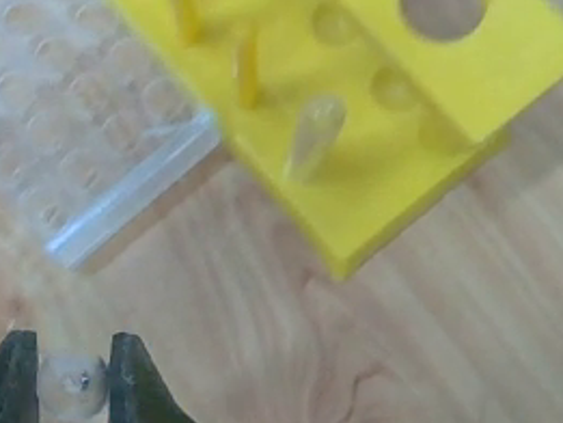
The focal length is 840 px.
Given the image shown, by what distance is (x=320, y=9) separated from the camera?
1.028 feet

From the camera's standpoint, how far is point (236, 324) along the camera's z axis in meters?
0.309

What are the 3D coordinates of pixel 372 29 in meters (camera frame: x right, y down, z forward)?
(0.023, -0.048, 0.232)

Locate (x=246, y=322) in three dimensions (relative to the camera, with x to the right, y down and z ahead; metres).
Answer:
(-0.013, 0.041, 0.310)

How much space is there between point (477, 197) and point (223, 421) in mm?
122

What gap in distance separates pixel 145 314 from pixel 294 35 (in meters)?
0.115

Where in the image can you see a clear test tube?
[72,380]

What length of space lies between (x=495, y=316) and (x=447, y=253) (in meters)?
0.027

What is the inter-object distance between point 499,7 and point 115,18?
0.494 ft

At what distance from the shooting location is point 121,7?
1.021 ft

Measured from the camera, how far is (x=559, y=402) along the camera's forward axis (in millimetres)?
309

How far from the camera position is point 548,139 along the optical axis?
323mm

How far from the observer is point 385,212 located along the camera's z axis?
0.993 ft

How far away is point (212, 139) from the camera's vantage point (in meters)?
0.314

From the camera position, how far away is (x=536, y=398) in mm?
309
